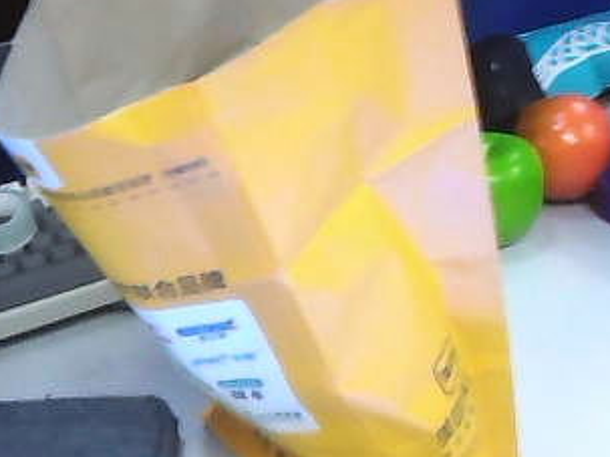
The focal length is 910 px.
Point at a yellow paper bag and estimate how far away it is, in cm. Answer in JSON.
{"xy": [234, 99], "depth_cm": 25.2}
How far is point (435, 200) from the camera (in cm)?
31.6
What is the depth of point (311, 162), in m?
0.277
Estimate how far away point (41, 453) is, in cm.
46.1
